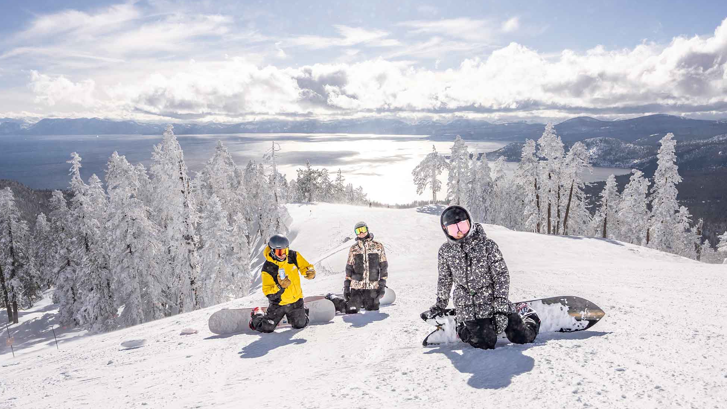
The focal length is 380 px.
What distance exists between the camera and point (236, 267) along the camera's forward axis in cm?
3251

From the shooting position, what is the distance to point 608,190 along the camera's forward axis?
44.5m

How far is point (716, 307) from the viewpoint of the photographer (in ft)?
23.0

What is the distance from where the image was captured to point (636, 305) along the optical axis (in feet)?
24.2

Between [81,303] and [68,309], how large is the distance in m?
2.92

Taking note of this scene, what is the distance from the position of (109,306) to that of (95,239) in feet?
17.5

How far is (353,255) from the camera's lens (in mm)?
8794

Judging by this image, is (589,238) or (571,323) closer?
(571,323)

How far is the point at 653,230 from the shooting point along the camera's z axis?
39581mm

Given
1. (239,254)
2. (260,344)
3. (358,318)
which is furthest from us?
(239,254)

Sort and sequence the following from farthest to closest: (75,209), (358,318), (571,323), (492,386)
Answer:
(75,209) → (358,318) → (571,323) → (492,386)

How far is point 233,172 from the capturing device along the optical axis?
189 feet

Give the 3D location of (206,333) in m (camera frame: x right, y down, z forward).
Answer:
(-3.38, 2.76, 8.32)

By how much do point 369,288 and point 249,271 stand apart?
2786cm

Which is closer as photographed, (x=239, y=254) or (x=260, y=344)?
(x=260, y=344)

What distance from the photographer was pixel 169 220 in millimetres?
27337

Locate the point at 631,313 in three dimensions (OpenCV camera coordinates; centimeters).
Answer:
(457, 185, 671)

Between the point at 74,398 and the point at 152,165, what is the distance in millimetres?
24048

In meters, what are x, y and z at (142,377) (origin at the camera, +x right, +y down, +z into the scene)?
(-3.28, 2.56, 5.76)

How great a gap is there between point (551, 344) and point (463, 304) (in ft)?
3.99

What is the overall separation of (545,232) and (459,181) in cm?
1180

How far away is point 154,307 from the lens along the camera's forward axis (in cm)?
2842

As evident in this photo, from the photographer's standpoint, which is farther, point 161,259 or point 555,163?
point 555,163
